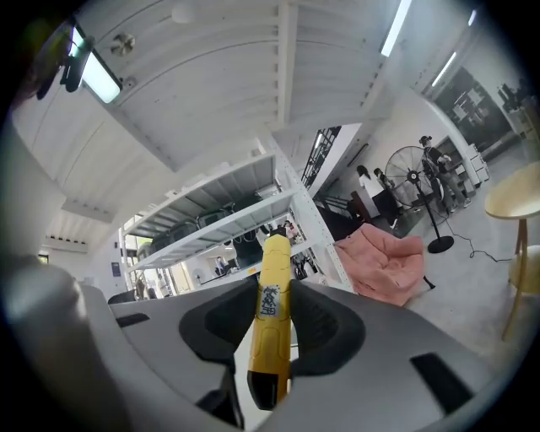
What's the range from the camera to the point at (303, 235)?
It's roughly 159 cm from the lens.
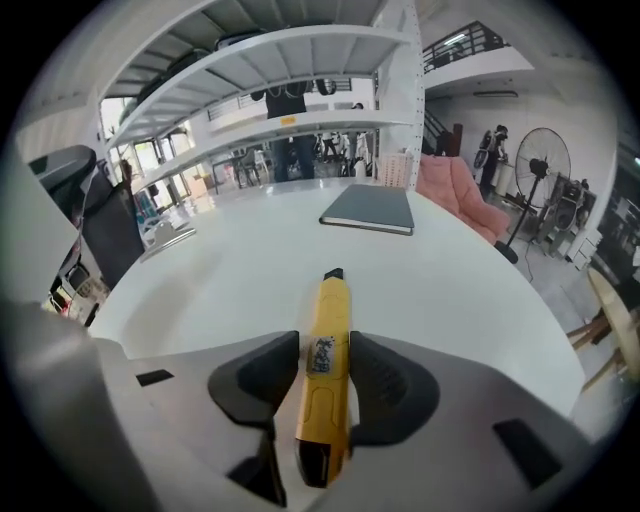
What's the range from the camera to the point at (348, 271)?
It's roughly 19 cm from the lens.
